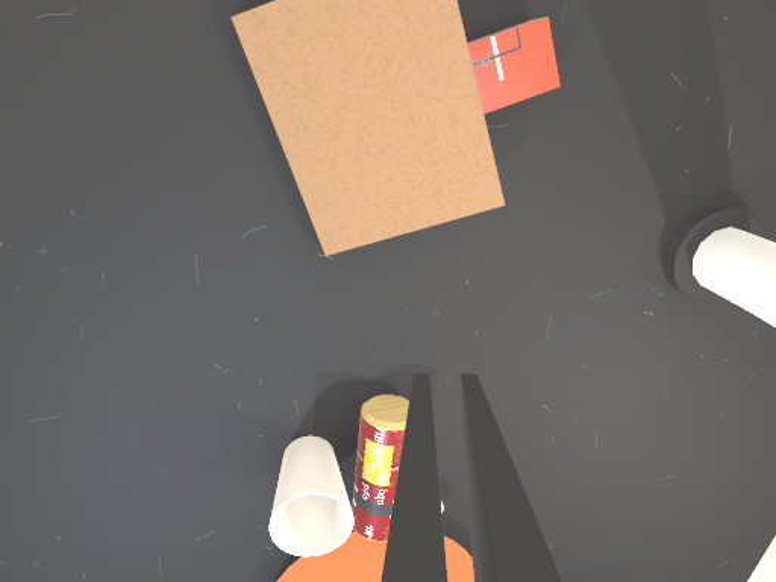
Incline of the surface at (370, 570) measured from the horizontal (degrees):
0 degrees
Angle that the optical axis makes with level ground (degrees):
66 degrees
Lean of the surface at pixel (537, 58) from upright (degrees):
90 degrees
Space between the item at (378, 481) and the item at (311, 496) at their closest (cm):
1.5 cm
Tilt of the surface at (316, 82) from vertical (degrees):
77 degrees
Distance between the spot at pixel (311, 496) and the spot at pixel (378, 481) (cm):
7.1 cm
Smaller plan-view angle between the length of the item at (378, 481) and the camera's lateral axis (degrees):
84 degrees
